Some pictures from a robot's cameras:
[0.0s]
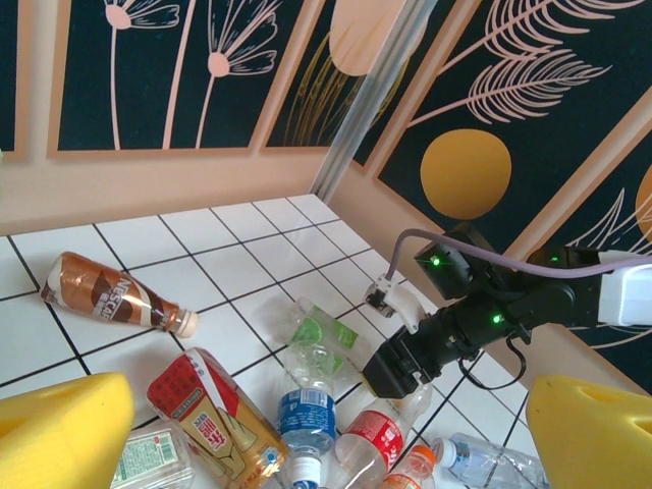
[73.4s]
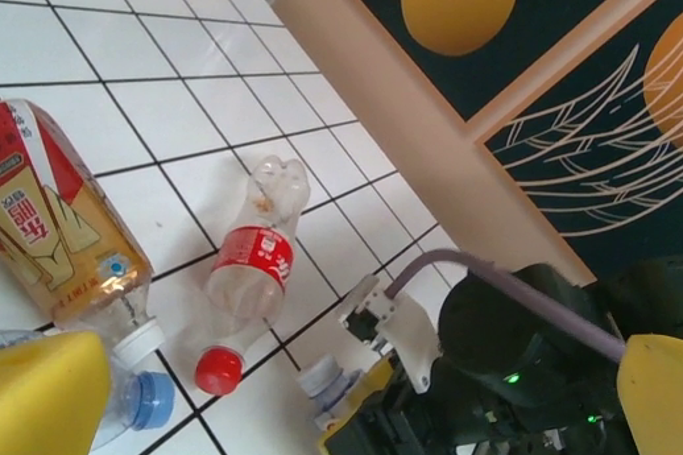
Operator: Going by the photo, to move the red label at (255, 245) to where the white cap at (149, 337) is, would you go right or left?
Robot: left
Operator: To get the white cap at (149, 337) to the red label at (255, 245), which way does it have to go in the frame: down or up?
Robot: up
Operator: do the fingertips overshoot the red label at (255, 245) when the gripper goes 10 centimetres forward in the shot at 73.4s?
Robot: no
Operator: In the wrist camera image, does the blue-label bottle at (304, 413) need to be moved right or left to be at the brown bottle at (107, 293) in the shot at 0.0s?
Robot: left
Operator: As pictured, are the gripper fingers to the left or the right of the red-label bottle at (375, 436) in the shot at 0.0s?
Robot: left
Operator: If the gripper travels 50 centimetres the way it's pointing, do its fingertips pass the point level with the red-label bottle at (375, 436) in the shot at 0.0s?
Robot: yes
